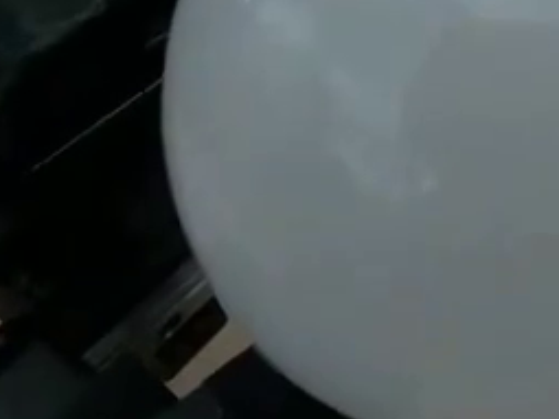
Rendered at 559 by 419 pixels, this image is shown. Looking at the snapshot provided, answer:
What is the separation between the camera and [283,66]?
6.6cm

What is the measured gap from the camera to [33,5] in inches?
3.31

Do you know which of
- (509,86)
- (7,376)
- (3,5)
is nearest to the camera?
(509,86)

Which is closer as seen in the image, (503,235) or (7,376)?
(503,235)

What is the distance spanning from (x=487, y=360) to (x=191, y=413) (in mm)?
29

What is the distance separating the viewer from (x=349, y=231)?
0.064m

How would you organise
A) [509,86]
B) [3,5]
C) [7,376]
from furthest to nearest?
[7,376] → [3,5] → [509,86]

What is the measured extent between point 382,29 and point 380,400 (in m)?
0.035

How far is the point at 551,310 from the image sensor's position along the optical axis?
0.198 ft

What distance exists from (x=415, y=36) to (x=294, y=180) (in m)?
0.017

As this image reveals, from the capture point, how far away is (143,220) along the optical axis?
136 millimetres

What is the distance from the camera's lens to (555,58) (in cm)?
5.8

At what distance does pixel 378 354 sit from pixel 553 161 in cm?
2.4

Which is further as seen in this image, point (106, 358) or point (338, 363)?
point (106, 358)

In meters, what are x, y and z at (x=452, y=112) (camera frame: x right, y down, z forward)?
(0.015, -0.008, 0.060)

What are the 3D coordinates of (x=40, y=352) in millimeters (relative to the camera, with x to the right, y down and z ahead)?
(-37, 22, 120)

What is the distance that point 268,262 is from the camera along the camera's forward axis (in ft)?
0.226

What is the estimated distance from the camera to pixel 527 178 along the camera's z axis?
59mm

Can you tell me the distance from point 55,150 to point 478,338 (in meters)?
0.067

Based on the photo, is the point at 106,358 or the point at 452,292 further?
the point at 106,358

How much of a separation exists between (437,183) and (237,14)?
25 millimetres

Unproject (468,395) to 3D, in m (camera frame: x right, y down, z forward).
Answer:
(0.018, 0.018, 0.065)

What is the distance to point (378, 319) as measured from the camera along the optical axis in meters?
0.065
